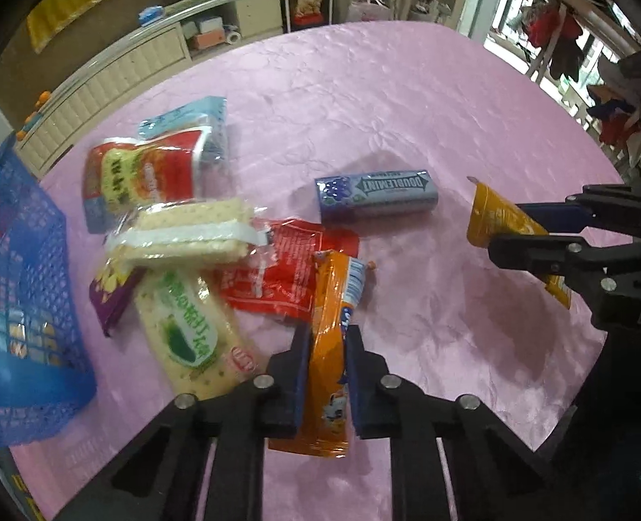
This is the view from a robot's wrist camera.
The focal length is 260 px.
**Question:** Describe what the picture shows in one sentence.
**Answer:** Black robotic grippers reach over a round table with a pink cover, where several colourful packaged snacks lie beside a blue plastic basket.

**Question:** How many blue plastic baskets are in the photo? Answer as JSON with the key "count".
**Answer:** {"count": 1}

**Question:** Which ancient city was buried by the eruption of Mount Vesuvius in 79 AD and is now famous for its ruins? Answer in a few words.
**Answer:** Pompeii

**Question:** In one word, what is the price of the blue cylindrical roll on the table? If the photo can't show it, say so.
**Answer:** Unknown

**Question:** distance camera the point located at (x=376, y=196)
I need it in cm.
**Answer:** The depth of the point located at (x=376, y=196) is 14.8 cm.

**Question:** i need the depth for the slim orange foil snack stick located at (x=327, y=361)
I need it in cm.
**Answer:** The depth of the slim orange foil snack stick located at (x=327, y=361) is 10.3 cm.

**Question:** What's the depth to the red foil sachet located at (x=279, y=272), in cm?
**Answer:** From the viewpoint of this photo, the red foil sachet located at (x=279, y=272) is 14.0 cm away.

